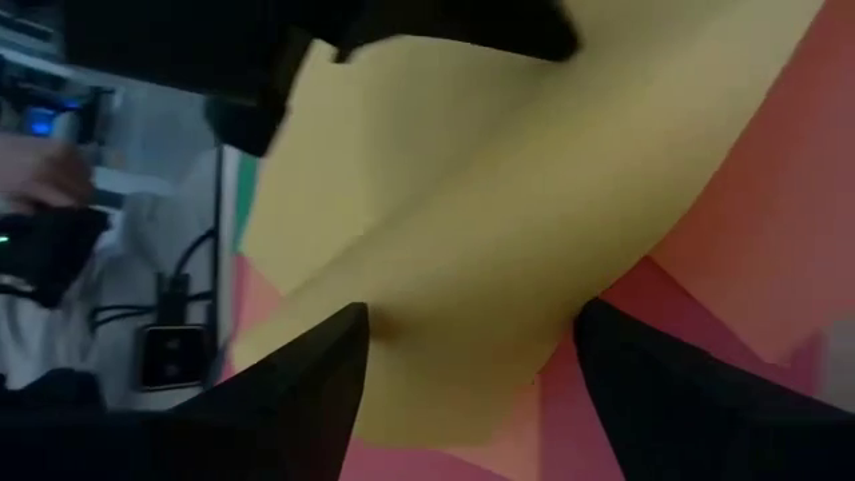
camera-to-yellow sheet at pixel <476, 259> distance:
5 inches.
